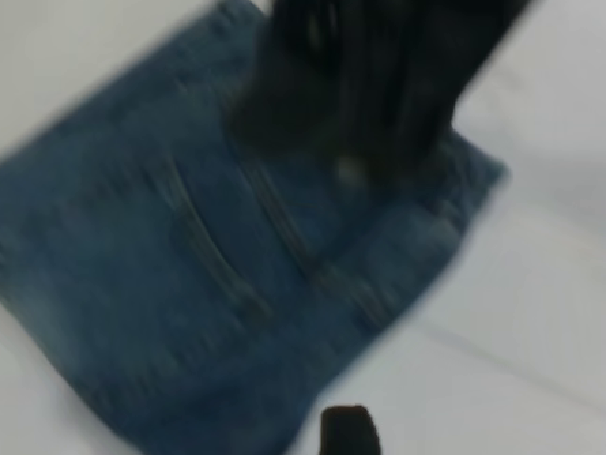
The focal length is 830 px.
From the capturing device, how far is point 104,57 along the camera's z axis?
1.673 ft

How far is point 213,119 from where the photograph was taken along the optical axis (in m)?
0.503

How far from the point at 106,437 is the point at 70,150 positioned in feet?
0.549

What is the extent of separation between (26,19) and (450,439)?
353mm

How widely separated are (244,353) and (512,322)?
16.6cm

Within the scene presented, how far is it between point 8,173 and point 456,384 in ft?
0.931

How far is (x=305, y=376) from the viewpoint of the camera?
45.9 cm

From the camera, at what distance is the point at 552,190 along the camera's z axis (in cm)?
54.0

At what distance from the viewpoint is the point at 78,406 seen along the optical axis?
1.428 ft

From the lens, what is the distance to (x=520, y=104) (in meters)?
0.558

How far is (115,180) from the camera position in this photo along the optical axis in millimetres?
478

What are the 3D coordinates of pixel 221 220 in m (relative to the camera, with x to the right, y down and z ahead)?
(-0.047, -0.004, 0.481)

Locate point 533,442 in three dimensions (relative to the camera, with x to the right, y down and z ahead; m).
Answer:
(0.131, 0.123, 0.480)

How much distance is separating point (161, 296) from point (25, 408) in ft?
0.304

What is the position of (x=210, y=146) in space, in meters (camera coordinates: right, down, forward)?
(-0.055, -0.048, 0.496)

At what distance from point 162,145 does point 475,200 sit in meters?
0.194

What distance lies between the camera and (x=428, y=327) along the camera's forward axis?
491 millimetres

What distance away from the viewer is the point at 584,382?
0.499 meters
